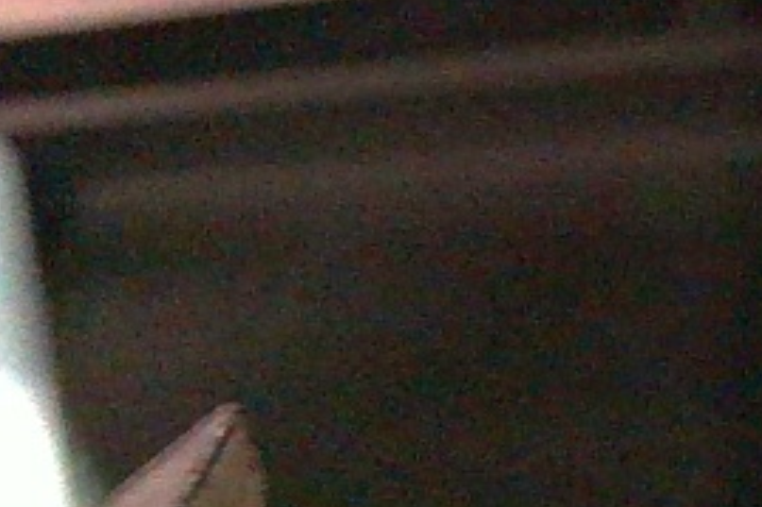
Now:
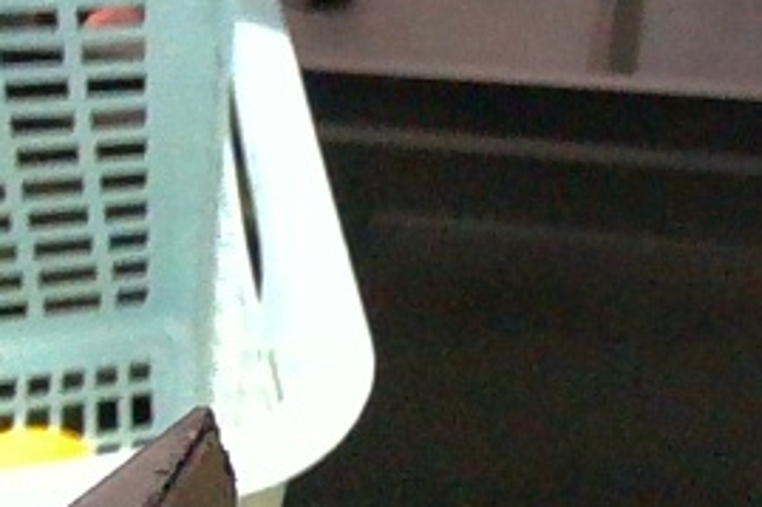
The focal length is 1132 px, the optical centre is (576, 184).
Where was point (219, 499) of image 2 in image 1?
on the gripper
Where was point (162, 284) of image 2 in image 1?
out of view
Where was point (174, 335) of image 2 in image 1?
out of view
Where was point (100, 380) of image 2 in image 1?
out of view
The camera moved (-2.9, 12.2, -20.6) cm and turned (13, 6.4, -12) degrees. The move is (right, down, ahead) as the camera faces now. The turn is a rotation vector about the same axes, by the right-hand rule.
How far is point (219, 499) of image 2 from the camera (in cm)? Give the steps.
Match in image 1: it moves with the camera, so can't triangulate
Depth by eye ≈ 9.7 cm
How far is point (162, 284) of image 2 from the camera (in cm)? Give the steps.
Match in image 1: out of view, so can't triangulate
Depth by eye ≈ 49.3 cm
